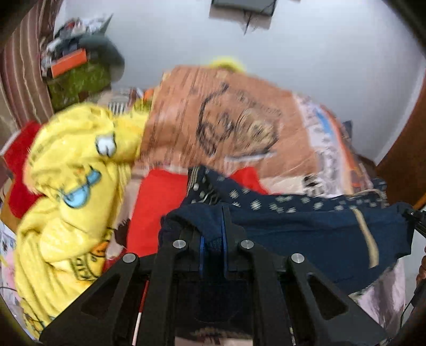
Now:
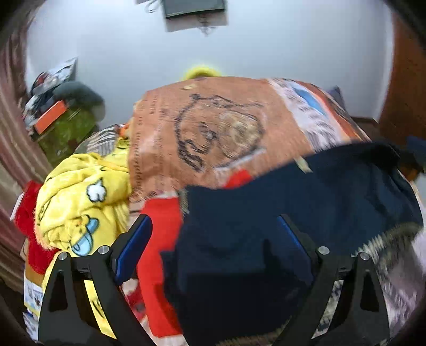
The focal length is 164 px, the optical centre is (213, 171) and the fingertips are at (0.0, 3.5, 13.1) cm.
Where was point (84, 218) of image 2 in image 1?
[86, 168]
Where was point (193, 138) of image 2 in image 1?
[214, 123]
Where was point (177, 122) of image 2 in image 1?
[204, 103]
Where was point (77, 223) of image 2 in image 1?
[76, 172]
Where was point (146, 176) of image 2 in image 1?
[158, 145]
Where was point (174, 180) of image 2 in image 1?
[184, 157]
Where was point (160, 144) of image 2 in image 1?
[182, 118]
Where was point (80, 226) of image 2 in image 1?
[79, 175]
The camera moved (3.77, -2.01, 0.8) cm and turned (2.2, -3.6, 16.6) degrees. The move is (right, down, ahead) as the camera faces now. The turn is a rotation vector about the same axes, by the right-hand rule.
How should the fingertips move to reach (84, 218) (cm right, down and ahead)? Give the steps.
Same point in image 1: (86, 168)
Lens distortion: too large to triangulate
Estimated depth: about 19.6 cm
Right of the camera: about -21.0 cm
Down from the camera: about 7.6 cm
From the fingertips = (right, down, depth) - fingertips = (-21.0, 7.6, 19.6) - (0.0, 3.5, 13.1) = (-21.0, 4.1, 6.5) cm
Between the fingers? no
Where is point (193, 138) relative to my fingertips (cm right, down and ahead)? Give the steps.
Same point in image 1: (214, 123)
Lens distortion: small
With the camera's turn undone = (214, 123) rotated by (-2.2, 3.6, -16.6) degrees = (211, 130)
Disparity in x = 211 - 193 = 18 px
Pixels from centre = 211 - 213 = -2 px
Depth = (focal length * move right - pixels from centre * move ahead) / disparity = (164 * 3.77 - (-2) * 0.8) / 18 = (618.28 - (-1.6)) / 18 = 619.88 / 18 = 34.4 cm
Right of the camera: about -4.2 cm
Down from the camera: about -7.2 cm
From the fingertips = (right, down, depth) - fingertips = (-4.2, -7.2, 34.4) - (0.0, 3.5, 13.1) = (-4.2, -10.7, 21.3) cm
Between the fingers? no
